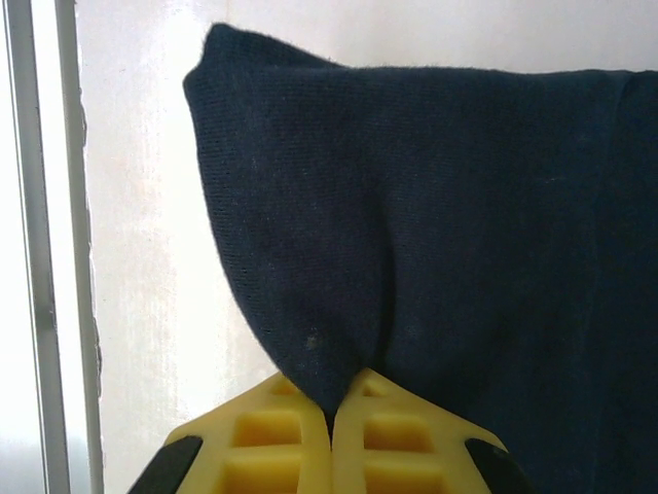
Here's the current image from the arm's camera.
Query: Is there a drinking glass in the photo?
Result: No, there is no drinking glass in view.
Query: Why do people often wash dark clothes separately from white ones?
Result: So the dye doesn't stain the whites
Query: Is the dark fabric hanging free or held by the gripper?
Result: Held between the gripper's fingers
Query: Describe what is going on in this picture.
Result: A gripper with yellow fingers is pinching the edge of a piece of dark navy cloth. The cloth lies against a pale, slightly marked surface, with a metallic strip running along the left side.
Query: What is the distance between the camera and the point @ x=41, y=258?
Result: roughly 149 millimeters
